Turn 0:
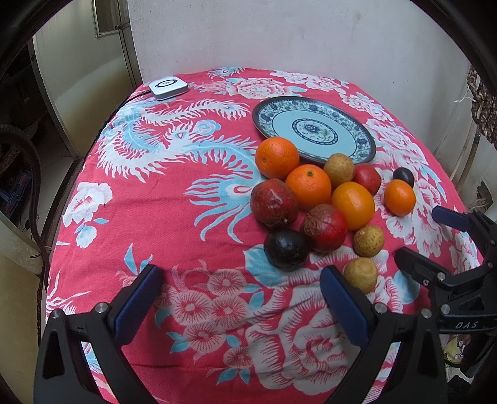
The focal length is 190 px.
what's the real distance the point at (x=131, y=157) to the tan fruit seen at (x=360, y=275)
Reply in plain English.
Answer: Somewhere around 226 mm.
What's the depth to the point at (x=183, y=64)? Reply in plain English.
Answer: Estimated at 310 mm.
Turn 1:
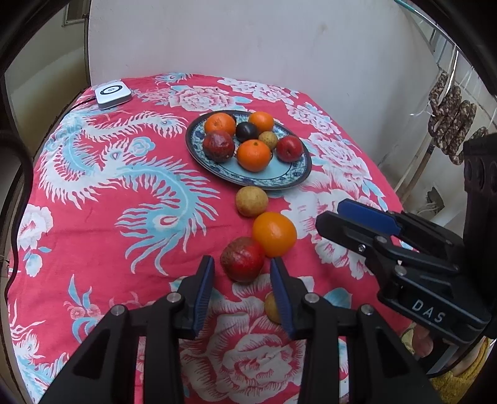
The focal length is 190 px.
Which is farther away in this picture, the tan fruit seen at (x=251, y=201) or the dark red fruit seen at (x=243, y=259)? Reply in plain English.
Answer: The tan fruit is further away.
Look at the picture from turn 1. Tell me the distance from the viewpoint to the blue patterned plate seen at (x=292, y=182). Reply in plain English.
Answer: Roughly 183 mm from the viewpoint.
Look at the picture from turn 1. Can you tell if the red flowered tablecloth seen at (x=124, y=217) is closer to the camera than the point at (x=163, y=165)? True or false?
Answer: True.
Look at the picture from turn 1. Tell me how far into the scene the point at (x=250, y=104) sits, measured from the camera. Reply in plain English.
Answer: I'd estimate 300 mm.
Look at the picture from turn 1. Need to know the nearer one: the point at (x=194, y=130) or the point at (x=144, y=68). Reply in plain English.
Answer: Going with the point at (x=194, y=130).
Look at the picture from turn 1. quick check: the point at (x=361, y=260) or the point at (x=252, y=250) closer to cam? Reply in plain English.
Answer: The point at (x=252, y=250), it seems.
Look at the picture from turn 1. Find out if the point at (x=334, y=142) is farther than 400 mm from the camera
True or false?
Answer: False.
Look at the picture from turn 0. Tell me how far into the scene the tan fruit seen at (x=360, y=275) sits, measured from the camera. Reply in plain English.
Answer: Approximately 91 mm.
